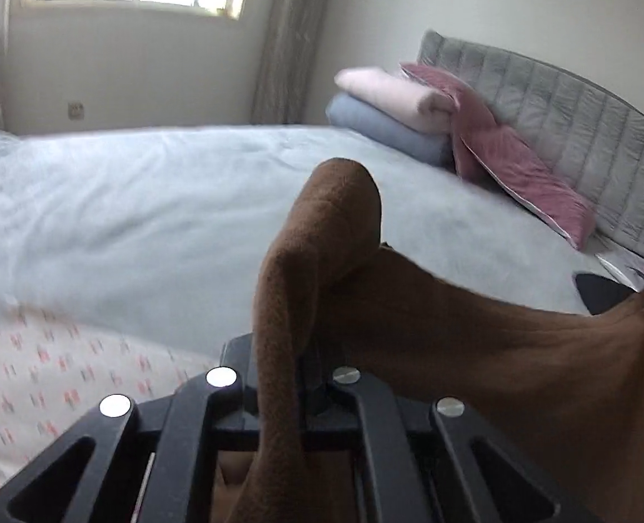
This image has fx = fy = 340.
Q1. Tell me the distance from the viewpoint to the spot at [518, 126].
A1. 1.39 m

Q2. Which of the spot at [78, 100] or the spot at [151, 298] is the shorter distance from the camera?
A2. the spot at [151, 298]

Q3. Identify whichever of the spot at [528, 106] and the spot at [358, 36] lies farther from the camera.
A3. the spot at [358, 36]

Q4. In this image, which is closer: the spot at [46, 111] or the spot at [6, 135]?
A4. the spot at [6, 135]

Q5. How far off is the spot at [358, 36] from the spot at [6, 135]?
A5. 2.24 m

Q6. how far between the spot at [78, 100] and the spot at [518, 126]
A6. 2.29 m

